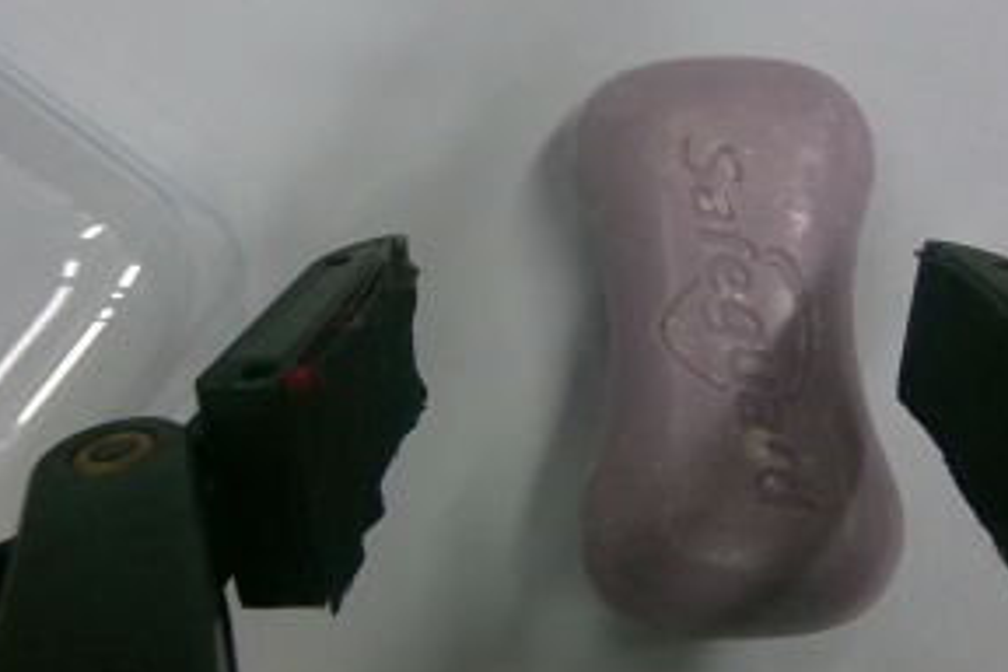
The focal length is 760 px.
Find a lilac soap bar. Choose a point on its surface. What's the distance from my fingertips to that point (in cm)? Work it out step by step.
Where the fingertips would meet: at (656, 317), depth: about 11.4 cm
Lilac soap bar: at (743, 502), depth: about 10.8 cm
Ahead = object depth - fingertip depth = 10.8 - 11.4 = -0.6 cm
Right of the fingertips: about 1.2 cm
Down from the fingertips: about 2.6 cm
Total distance = sqrt(ahead^2 + right^2 + down^2) = sqrt((-0.6)^2 + 1.2^2 + 2.6^2) = 2.9 cm
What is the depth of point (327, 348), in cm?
7.5
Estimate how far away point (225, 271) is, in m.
0.148
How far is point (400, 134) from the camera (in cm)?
15.2
